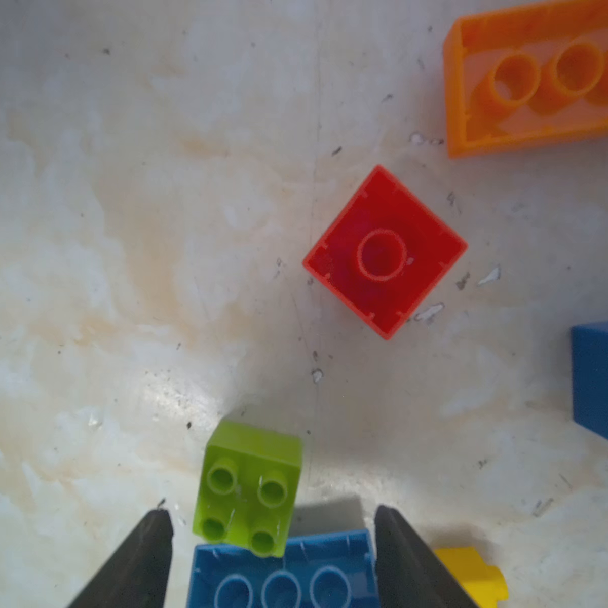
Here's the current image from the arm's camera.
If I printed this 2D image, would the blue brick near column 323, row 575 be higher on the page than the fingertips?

No.

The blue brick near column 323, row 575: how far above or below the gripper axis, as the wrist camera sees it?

Approximately 2.9 centimeters down.

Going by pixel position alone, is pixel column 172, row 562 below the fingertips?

Yes.

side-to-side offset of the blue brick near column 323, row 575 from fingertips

That's 1.5 centimeters right.

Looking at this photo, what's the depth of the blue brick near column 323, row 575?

Looks like 11.0 centimeters.

